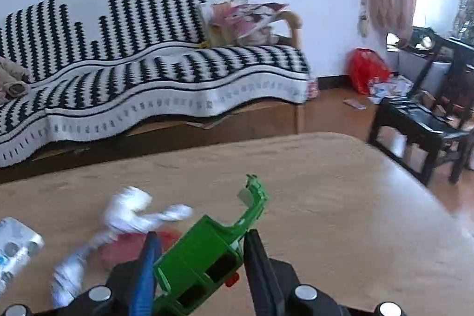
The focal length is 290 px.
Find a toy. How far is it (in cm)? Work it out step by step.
Position in the image: (207, 253)
Edges: (183, 235), (227, 280)
Apparent size = √((227 − 183)² + (280 − 235)²) = 63 px
True size ≈ 2.4 cm
Depth = focal length × true size ÷ apparent size = 290 × 2.4 ÷ 63 = 11.0 cm
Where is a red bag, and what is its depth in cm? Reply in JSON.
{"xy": [368, 69], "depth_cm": 185.6}
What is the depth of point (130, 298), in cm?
7.5
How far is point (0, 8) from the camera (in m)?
1.159
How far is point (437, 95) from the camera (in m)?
1.011
